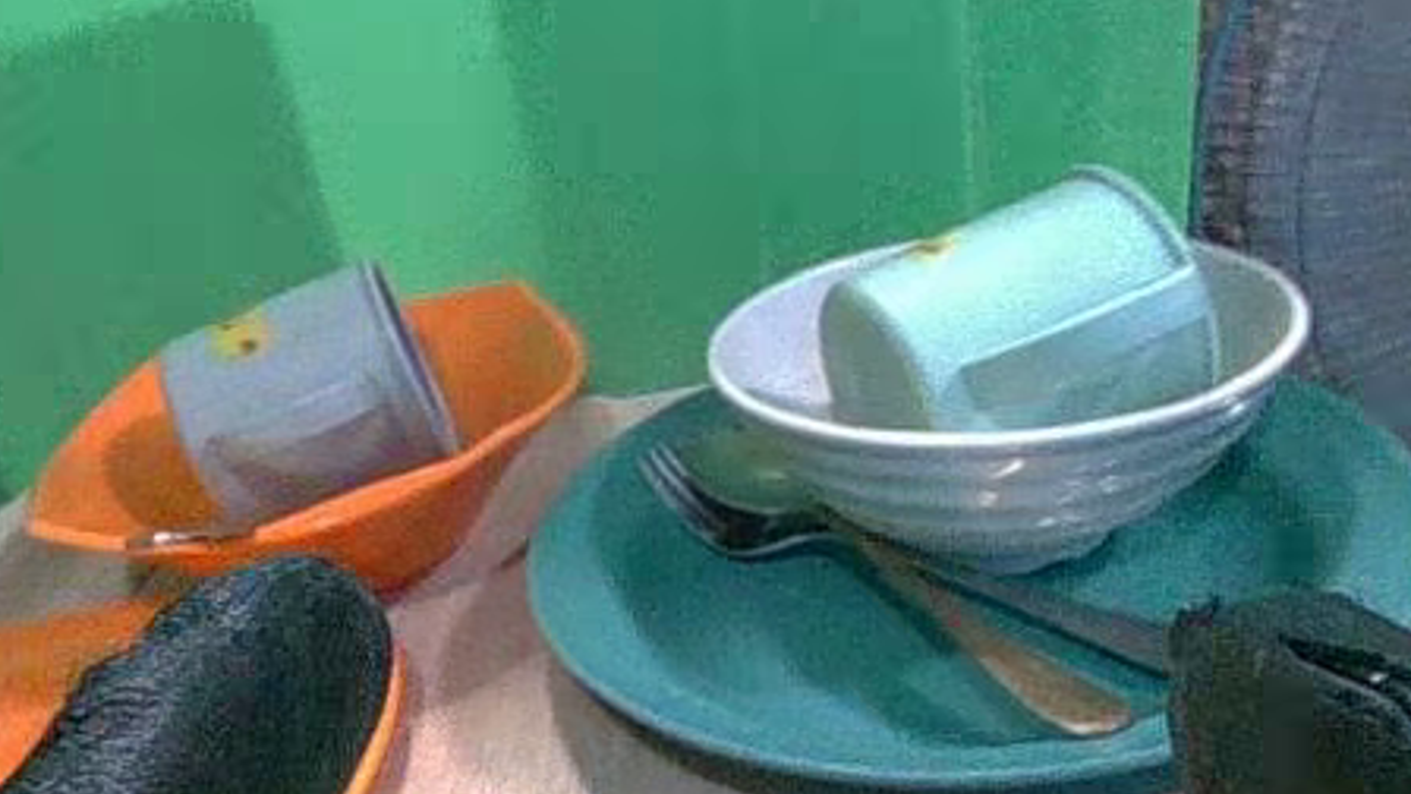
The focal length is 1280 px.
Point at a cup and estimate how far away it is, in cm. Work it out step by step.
Location: (1053, 313)
Edges: (824, 355), (1198, 268)
Apparent span = √((1198 - 824)² + (355 - 268)²) = 384 px
Real span ≈ 9.5 cm
Distance = focal length · real span / apparent span = 1280 · 9.5 / 384 = 31.7 cm
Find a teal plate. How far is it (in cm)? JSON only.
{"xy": [779, 666], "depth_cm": 32.7}
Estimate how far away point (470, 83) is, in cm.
46.6
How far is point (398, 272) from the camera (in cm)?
49.6
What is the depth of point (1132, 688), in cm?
29.4
